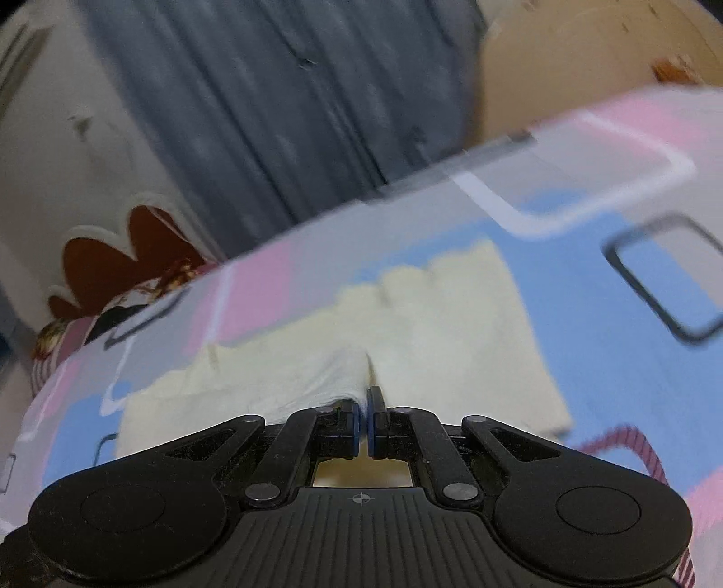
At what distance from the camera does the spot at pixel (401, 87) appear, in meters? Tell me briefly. In this image, the depth of the spot at pixel (401, 87) is roughly 0.939 m.
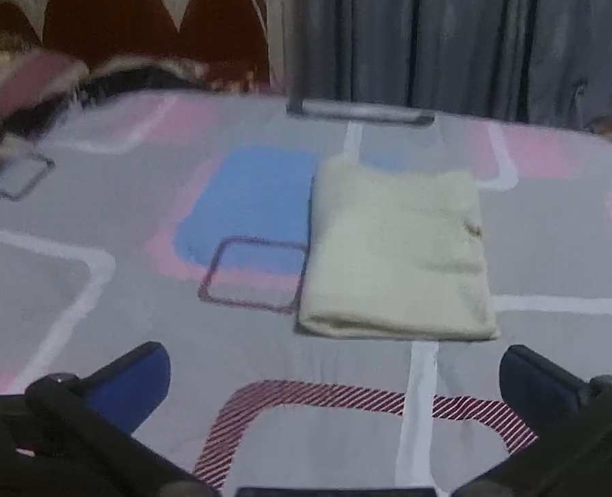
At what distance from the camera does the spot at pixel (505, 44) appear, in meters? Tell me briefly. In this image, the depth of the spot at pixel (505, 44) is roughly 1.443 m.
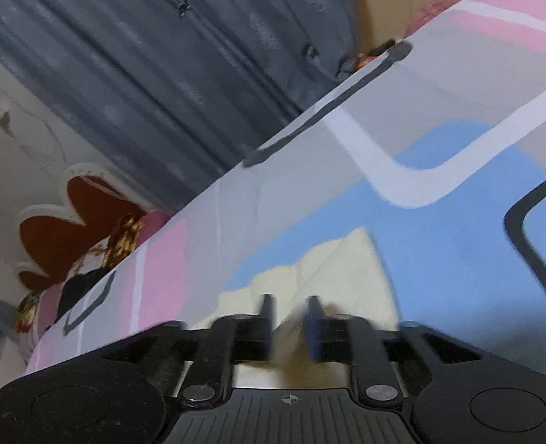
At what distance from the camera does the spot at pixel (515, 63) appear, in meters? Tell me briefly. In this image, the depth of the spot at pixel (515, 63) is roughly 0.174 m.
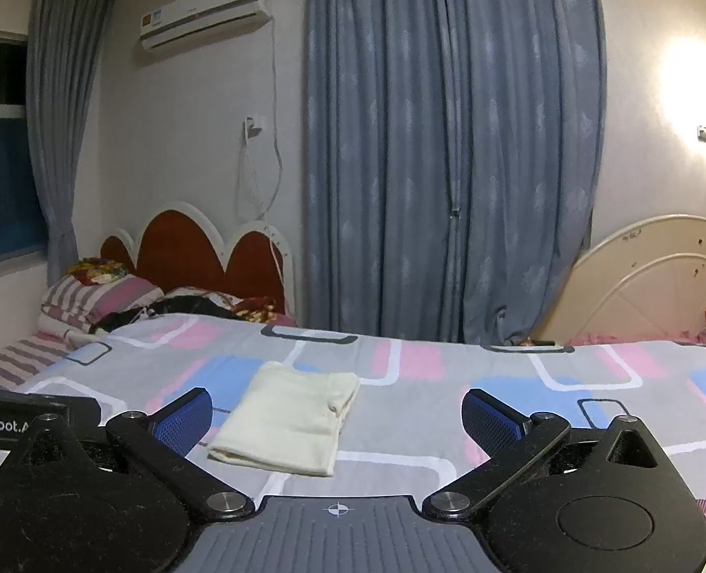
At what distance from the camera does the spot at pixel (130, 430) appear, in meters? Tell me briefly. In this image, the depth of the spot at pixel (130, 430) is roughly 0.073 m.
